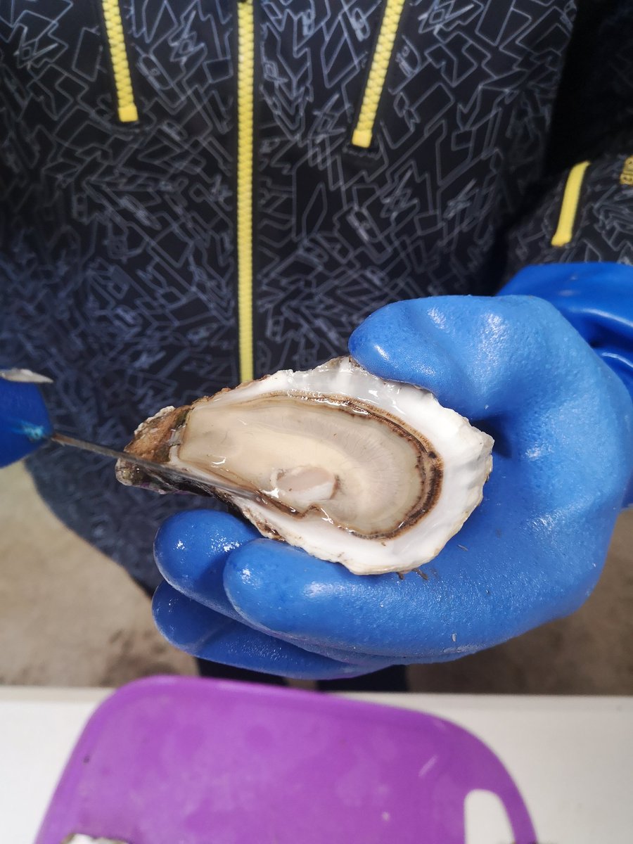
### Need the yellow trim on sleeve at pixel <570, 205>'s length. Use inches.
Approximately 1.3 inches

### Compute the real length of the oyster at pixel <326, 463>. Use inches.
Approximately 4.3 inches

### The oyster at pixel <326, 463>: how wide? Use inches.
Approximately 2.4 inches

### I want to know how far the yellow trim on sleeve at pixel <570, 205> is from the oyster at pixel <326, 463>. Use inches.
Approximately 5.2 inches

